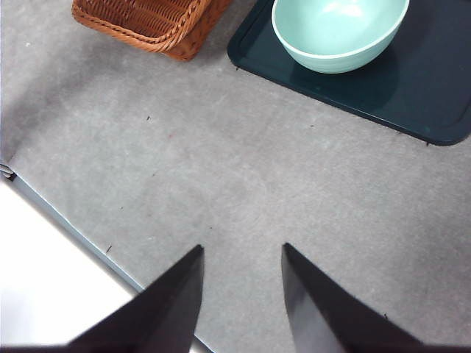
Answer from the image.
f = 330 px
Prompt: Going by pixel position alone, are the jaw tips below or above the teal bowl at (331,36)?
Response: below

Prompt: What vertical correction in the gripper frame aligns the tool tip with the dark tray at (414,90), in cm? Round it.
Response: 3 up

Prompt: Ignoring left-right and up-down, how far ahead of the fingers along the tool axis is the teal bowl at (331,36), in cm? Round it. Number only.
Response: 28

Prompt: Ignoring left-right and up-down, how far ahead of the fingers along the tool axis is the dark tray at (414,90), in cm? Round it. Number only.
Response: 21

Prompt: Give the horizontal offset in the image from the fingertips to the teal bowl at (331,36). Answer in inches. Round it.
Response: 4 to the right

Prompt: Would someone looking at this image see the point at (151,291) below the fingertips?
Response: yes

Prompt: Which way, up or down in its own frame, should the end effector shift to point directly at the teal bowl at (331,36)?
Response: up

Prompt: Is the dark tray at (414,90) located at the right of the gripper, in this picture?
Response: yes

